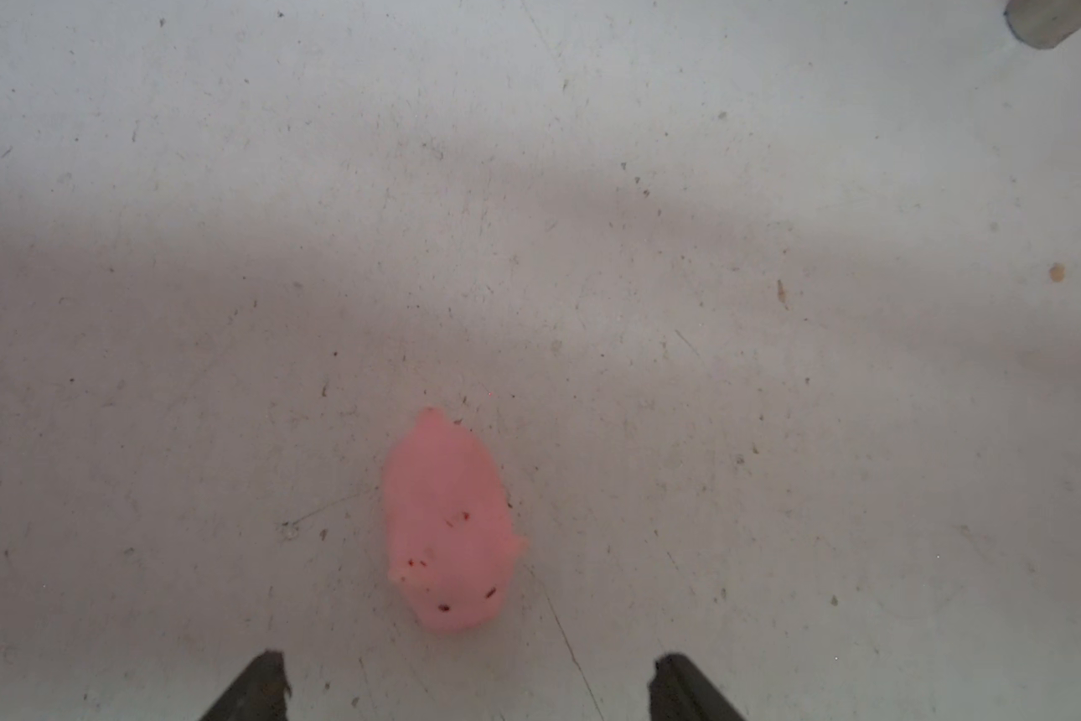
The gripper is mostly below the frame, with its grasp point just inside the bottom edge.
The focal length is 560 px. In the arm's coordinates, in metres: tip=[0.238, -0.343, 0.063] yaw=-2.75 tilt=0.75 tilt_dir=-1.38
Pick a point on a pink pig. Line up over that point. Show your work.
Pink pig: pixel (456, 545)
Spot straight below the gripper: (429, 633)
Gap right in the picture: about 0.002 m
Gap up in the picture: about 0.022 m
Picture right, in the arm's axes = (cos(yaw), sin(yaw)) = (cos(-2.75), sin(-2.75)) = (-0.924, -0.382)
Picture up, in the arm's axes = (-sin(yaw), cos(yaw)) = (0.382, -0.924)
Move = gap right * picture right + gap up * picture up = 0.002 * (-0.924, -0.382) + 0.022 * (0.382, -0.924) = (0.007, -0.021) m
New position = tip + move = (0.238, -0.343) + (0.007, -0.021) = (0.245, -0.364) m
Length of the move = sqrt(0.007^2 + (-0.021)^2) = 0.022 m
Lined up before the move (within 0.02 m)? 0.022 >= 0.02, so no
